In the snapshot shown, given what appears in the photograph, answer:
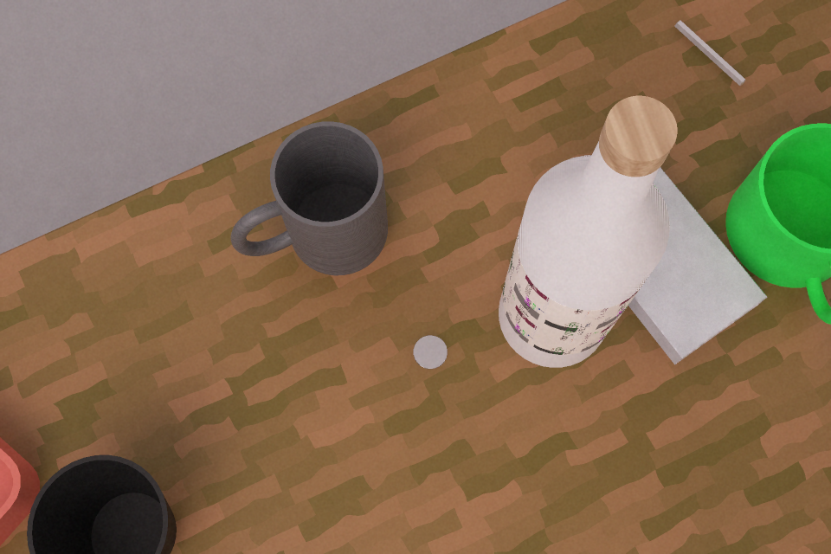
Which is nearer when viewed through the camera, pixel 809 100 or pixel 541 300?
pixel 541 300

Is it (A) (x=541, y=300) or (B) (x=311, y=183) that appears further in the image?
(B) (x=311, y=183)

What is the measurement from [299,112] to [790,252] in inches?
42.49

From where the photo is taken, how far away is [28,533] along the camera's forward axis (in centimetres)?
60.9

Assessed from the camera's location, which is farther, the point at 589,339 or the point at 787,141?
the point at 787,141

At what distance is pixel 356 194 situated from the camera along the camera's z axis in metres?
0.748

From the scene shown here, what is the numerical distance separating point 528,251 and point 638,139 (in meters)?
0.128

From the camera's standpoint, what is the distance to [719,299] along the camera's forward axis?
2.316ft

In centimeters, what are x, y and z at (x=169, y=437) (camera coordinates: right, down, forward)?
(-16.5, 10.7, 70.2)

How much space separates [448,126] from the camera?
76.8 centimetres

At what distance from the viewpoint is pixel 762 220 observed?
0.678m

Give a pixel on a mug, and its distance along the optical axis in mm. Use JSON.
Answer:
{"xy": [324, 190], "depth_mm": 749}

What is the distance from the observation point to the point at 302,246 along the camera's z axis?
69.3cm

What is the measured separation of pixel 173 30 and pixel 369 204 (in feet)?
3.792

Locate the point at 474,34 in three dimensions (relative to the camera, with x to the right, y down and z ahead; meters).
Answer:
(0.095, -0.388, 1.679)

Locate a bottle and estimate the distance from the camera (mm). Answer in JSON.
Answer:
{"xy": [589, 239], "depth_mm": 510}

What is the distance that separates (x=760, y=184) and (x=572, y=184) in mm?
220

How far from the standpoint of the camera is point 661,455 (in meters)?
0.698

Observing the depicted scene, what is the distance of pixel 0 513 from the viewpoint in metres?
0.653
